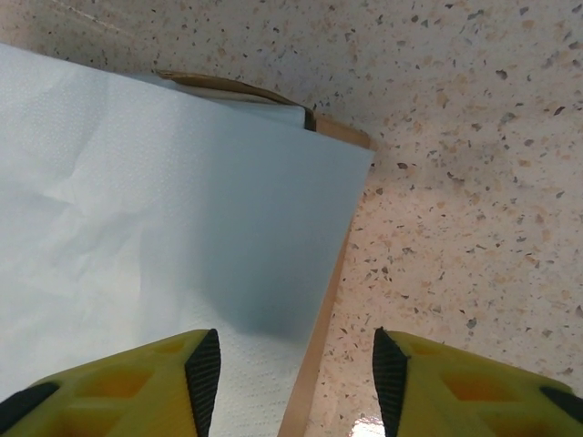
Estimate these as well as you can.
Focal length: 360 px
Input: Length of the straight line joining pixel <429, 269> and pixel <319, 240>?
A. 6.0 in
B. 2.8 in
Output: B.
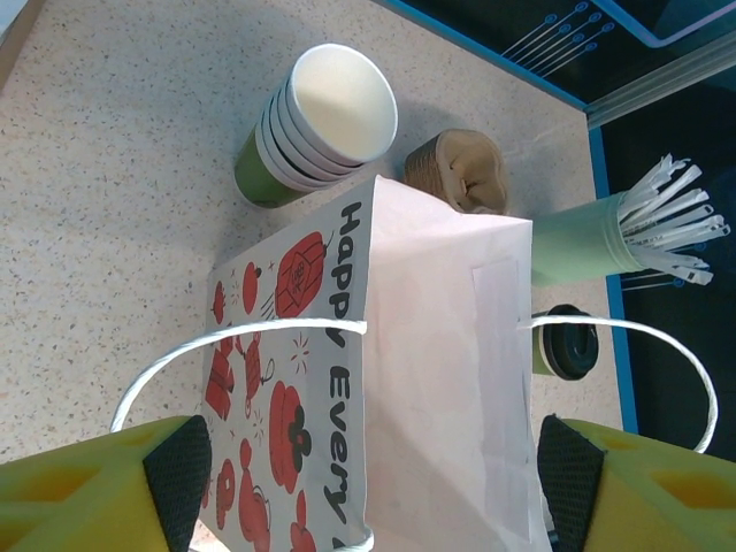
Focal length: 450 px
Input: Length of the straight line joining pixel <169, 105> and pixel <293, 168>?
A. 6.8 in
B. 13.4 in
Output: A.
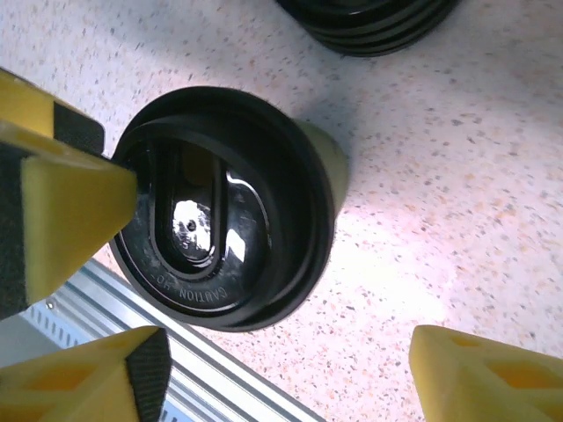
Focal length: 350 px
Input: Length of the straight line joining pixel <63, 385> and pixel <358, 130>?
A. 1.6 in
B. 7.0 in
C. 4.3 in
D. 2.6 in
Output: B.
